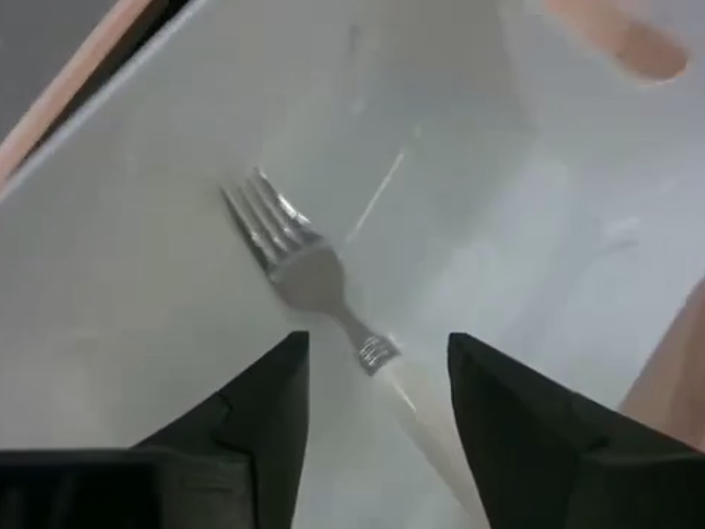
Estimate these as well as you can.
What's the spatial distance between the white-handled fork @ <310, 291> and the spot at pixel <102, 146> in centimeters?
8.6
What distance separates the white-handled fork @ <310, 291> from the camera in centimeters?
16.7
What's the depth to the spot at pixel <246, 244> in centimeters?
16.7
